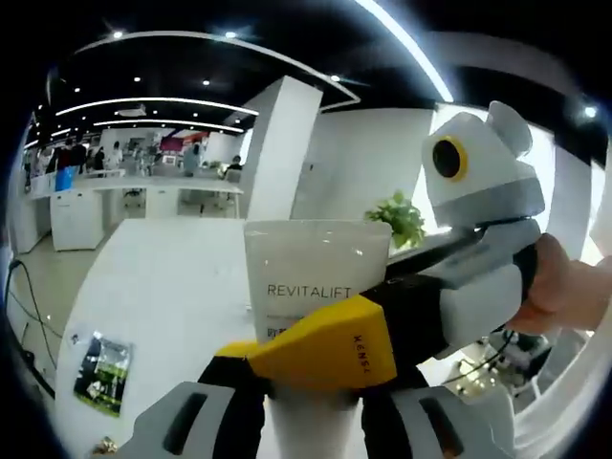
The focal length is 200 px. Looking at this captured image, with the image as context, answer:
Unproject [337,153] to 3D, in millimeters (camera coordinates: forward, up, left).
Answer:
(3062, 1583, -347)

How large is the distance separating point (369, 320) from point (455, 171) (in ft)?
0.297

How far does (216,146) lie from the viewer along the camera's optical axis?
4471mm

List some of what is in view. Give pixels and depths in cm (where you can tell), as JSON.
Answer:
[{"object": "white tube", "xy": [316, 263], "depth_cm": 7.2}, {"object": "green packet", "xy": [103, 361]}]

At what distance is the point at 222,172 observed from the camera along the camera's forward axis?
3.700 m

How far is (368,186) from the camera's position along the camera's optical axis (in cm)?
272.4

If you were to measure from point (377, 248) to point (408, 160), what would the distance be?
9.037 ft

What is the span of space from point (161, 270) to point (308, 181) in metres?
3.349

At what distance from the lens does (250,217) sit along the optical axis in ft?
8.690

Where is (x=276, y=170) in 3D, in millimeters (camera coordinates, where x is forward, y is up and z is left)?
(2584, 1077, 534)

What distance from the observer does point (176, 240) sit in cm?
63.9

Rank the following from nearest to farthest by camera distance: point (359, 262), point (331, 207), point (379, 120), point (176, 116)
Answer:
point (359, 262), point (379, 120), point (331, 207), point (176, 116)

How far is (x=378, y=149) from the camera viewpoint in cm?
256.0

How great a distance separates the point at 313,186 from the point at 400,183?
1.586 meters

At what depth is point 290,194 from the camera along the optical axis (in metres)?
2.873

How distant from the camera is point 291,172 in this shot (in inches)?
107.08

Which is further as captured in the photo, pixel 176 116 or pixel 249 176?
pixel 176 116

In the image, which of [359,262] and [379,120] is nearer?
[359,262]
